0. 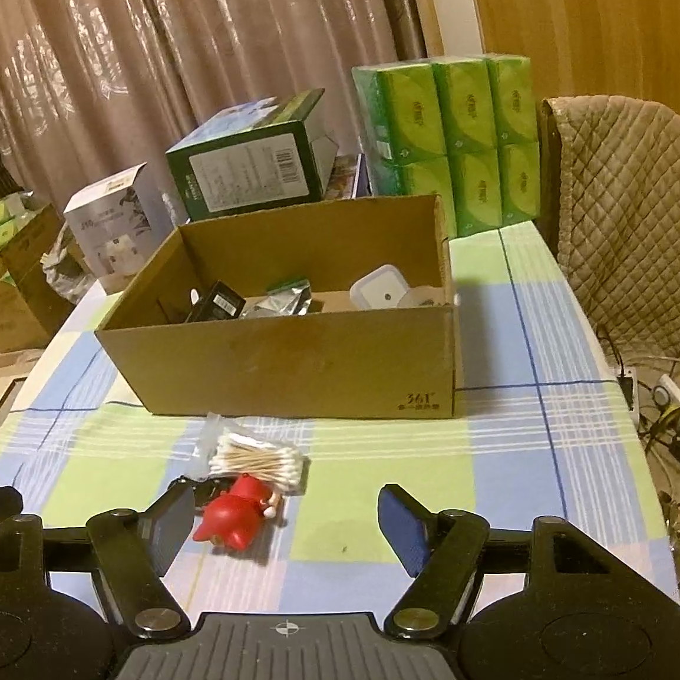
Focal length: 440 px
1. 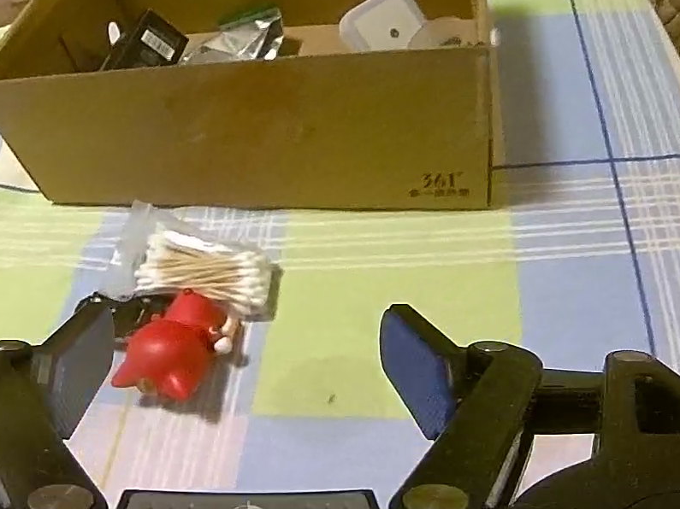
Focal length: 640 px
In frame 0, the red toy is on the left.
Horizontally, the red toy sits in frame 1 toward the left.
